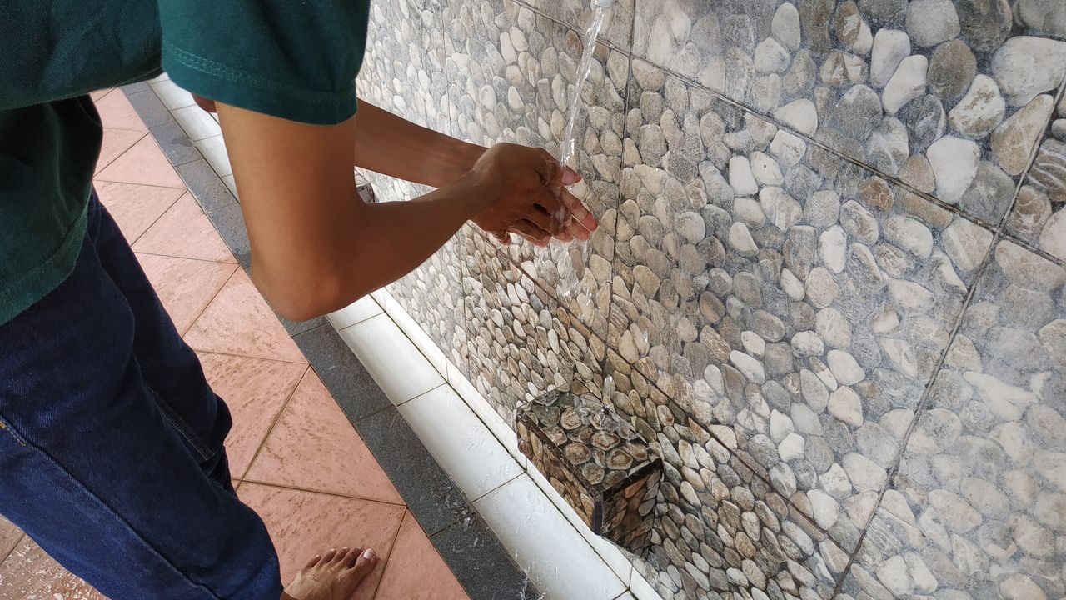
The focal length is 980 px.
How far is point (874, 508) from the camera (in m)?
0.89
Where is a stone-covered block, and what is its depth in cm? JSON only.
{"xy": [594, 462], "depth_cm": 116.2}
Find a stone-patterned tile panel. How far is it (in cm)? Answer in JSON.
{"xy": [784, 292], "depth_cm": 88.7}
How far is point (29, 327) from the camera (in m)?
0.87
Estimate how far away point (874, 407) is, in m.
0.85
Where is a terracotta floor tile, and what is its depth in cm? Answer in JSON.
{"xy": [320, 450], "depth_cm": 158.0}
